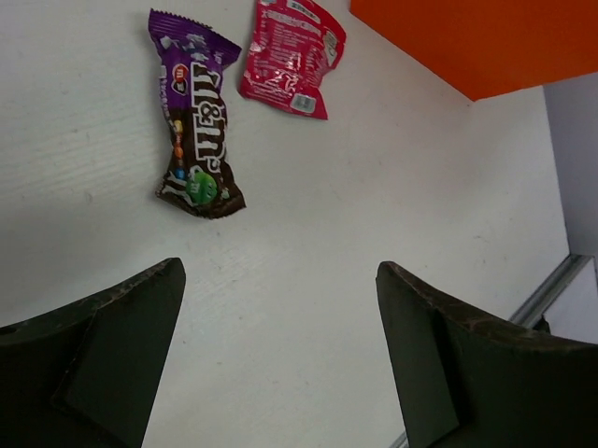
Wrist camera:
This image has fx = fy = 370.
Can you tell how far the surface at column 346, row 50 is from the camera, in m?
That's 0.334 metres.
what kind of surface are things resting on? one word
Table
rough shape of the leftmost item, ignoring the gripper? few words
long, narrow rectangle
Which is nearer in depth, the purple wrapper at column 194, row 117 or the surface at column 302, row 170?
The purple wrapper at column 194, row 117 is nearer.
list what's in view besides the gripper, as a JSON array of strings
["purple and brown M&M's packet", "pink-red packet", "plain orange object at the top right", "white tabletop", "grey metal bar"]
